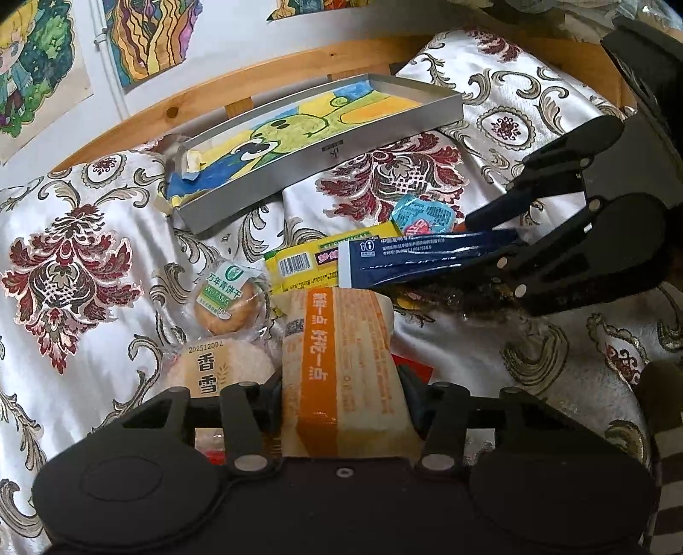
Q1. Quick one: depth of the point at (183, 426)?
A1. 73 mm

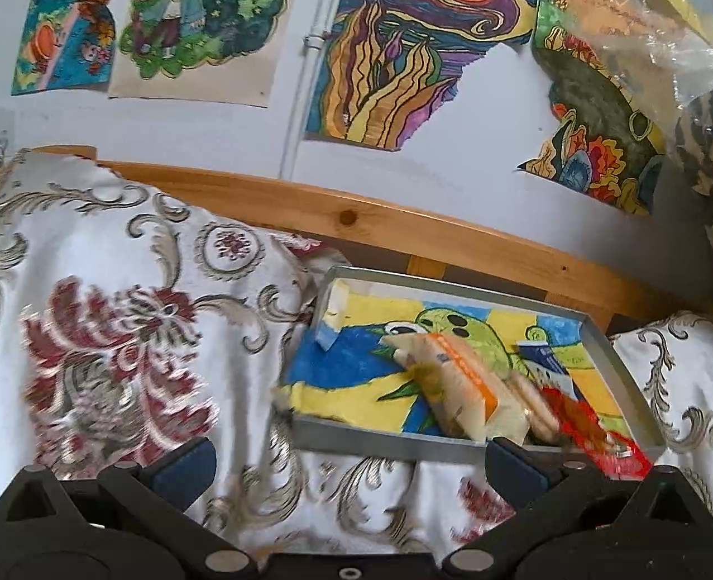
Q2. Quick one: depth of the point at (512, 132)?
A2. 505 mm

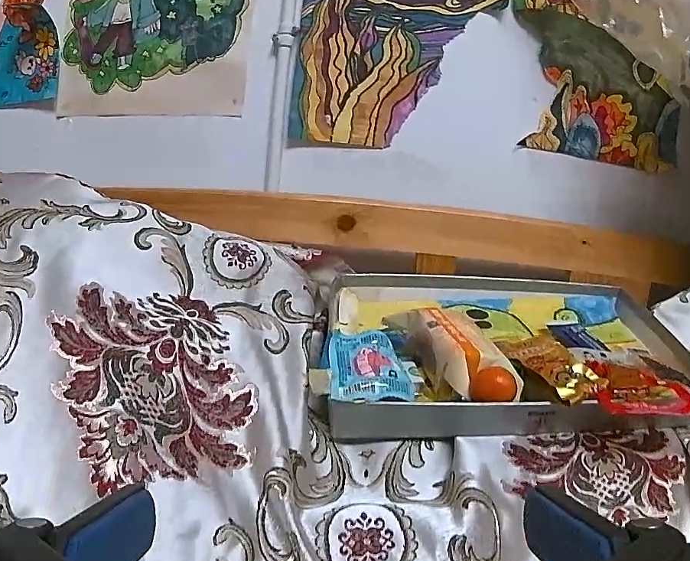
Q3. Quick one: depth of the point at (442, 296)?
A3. 642 mm

